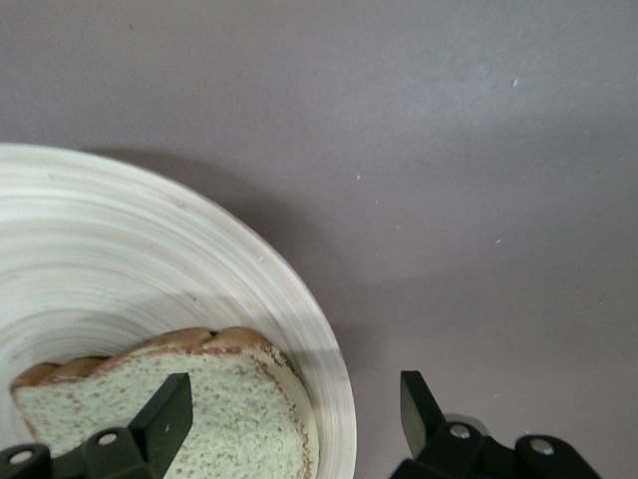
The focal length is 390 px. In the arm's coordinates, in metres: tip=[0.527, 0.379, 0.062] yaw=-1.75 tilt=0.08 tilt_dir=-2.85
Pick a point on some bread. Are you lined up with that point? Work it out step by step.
Bread: pixel (253, 429)
Where the gripper would land: (297, 347)
Gap right in the picture: about -0.023 m
Gap up in the picture: about -0.038 m
Picture right, in the arm's axes = (cos(yaw), sin(yaw)) = (cos(-1.75), sin(-1.75)) = (-0.178, -0.984)
Picture up, in the arm's axes = (-sin(yaw), cos(yaw)) = (0.984, -0.178)
Move = gap right * picture right + gap up * picture up = -0.023 * (-0.178, -0.984) + (-0.038) * (0.984, -0.178) = (-0.033, 0.029) m
Target = tip + move = (0.527, 0.379) + (-0.033, 0.029) = (0.494, 0.408) m
Length of the move = sqrt((-0.033)^2 + 0.029^2) = 0.044 m
Lined up (within 0.02 m)? 0.044 >= 0.02, so no
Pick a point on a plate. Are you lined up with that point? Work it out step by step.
Plate: pixel (118, 258)
Where the gripper would land: (297, 347)
Gap right in the picture: about -0.087 m
Gap up in the picture: about 0.047 m
Picture right, in the arm's axes = (cos(yaw), sin(yaw)) = (cos(-1.75), sin(-1.75)) = (-0.178, -0.984)
Picture up, in the arm's axes = (-sin(yaw), cos(yaw)) = (0.984, -0.178)
Move = gap right * picture right + gap up * picture up = -0.087 * (-0.178, -0.984) + 0.047 * (0.984, -0.178) = (0.062, 0.077) m
Target = tip + move = (0.527, 0.379) + (0.062, 0.077) = (0.589, 0.456) m
Length of the move = sqrt(0.062^2 + 0.077^2) = 0.099 m
Lined up (within 0.02 m)? 0.099 >= 0.02, so no
